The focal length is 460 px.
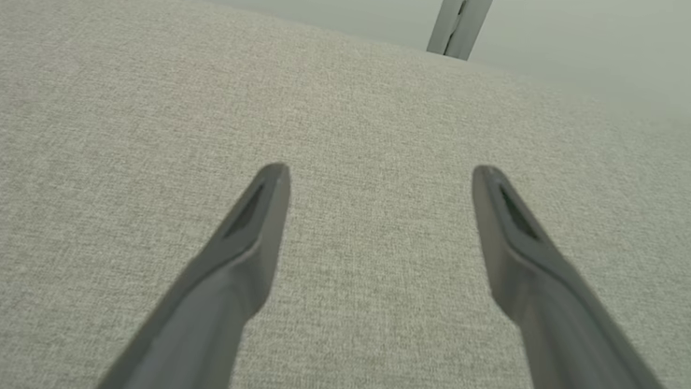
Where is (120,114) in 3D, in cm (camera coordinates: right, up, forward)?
(-12.7, 4.6, 25.8)

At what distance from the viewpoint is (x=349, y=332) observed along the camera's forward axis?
0.19 m

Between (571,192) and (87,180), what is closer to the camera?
(87,180)

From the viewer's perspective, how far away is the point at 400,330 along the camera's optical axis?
7.83 inches

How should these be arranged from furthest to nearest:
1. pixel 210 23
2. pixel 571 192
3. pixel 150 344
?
pixel 210 23 > pixel 571 192 > pixel 150 344

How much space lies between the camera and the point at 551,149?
0.33 m

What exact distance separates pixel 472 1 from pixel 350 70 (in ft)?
1.43

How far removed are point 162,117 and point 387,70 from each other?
7.42 inches

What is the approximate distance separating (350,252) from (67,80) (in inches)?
7.96

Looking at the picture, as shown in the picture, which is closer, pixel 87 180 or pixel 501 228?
pixel 501 228

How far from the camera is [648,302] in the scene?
23.7cm

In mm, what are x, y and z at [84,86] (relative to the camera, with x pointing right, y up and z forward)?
(-156, 65, 271)

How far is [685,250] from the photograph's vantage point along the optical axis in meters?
0.27

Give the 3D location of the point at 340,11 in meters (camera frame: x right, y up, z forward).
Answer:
(-0.006, 0.290, 0.694)

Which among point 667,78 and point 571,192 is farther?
point 667,78

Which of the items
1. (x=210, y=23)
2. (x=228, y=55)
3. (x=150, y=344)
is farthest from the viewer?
(x=210, y=23)

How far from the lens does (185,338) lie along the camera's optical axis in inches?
2.64

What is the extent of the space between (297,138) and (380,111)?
0.07 metres

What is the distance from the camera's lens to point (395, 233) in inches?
9.29

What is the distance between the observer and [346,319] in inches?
7.76

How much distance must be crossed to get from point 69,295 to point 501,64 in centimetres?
73.8

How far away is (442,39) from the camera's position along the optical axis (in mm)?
728

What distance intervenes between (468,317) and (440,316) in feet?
0.04
